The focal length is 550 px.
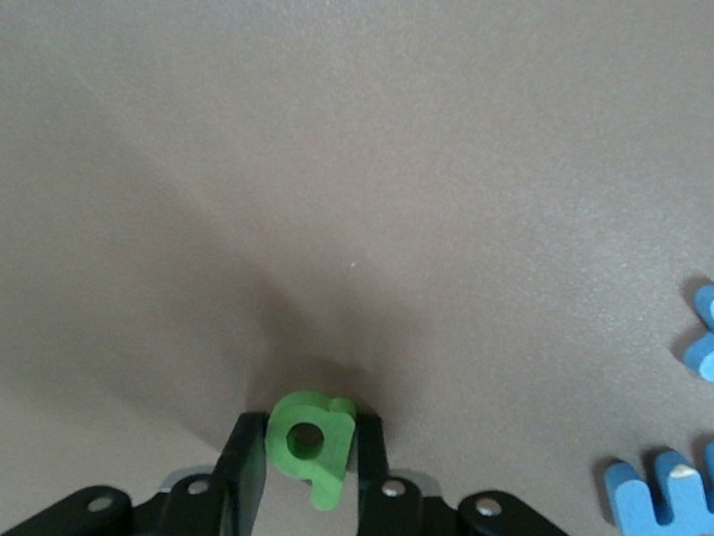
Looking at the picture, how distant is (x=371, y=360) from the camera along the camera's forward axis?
15.2 cm

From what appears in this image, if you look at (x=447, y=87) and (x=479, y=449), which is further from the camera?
(x=479, y=449)

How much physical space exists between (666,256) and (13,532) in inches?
6.26

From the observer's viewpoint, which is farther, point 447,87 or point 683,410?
point 683,410

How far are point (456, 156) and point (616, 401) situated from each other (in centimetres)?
8.1

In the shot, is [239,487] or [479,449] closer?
[239,487]

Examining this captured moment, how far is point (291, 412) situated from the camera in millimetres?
150

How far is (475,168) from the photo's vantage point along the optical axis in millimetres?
137

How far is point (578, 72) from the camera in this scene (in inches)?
5.15

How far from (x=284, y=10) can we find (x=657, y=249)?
0.111 m

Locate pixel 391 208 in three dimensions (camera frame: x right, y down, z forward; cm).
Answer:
(0.9, -1.5, 14.1)

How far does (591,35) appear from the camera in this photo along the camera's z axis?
129 millimetres

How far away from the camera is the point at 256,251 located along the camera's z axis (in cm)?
14.5

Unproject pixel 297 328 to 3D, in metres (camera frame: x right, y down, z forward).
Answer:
(-0.017, 0.017, 0.150)

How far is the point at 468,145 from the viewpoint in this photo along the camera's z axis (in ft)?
0.446

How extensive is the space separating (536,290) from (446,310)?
0.079 ft

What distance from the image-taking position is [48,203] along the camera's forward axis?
143mm

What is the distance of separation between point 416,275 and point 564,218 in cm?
4.0

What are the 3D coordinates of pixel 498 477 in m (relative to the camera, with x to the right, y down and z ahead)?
(0.041, 0.061, 0.160)

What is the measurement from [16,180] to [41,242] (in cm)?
1.8

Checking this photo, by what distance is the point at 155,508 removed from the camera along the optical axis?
0.117m
